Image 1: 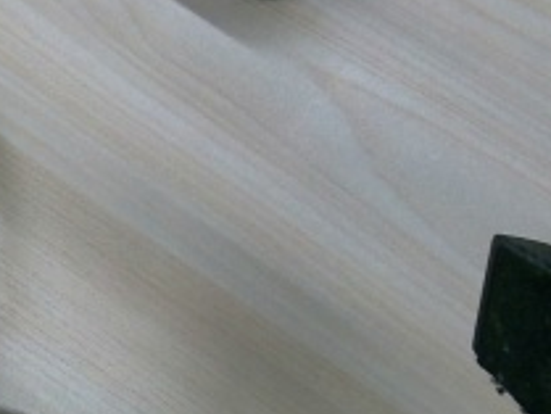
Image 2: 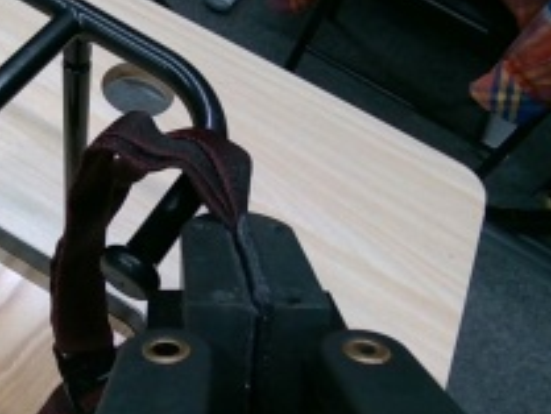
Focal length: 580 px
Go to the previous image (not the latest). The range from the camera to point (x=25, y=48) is 17 cm.
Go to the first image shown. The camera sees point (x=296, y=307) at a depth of 17 cm.
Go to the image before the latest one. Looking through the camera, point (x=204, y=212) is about 17 cm away.
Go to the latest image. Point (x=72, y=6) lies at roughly 13 cm from the camera.
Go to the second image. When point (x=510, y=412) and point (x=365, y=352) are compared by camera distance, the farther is point (x=510, y=412).
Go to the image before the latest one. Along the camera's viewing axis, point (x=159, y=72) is 17 cm out.
